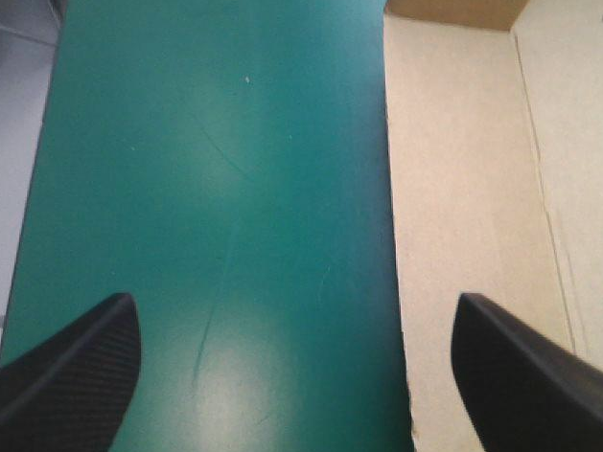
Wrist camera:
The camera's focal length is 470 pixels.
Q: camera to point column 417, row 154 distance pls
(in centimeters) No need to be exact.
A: It's about 30 cm away.
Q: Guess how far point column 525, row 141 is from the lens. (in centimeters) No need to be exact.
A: Roughly 31 cm.
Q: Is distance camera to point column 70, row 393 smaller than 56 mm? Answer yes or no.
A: No
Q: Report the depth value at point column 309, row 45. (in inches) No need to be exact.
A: It's 15 in away.
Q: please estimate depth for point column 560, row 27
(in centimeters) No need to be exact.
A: Approximately 33 cm.
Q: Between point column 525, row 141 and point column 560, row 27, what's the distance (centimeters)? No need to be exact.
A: 9 cm or so.
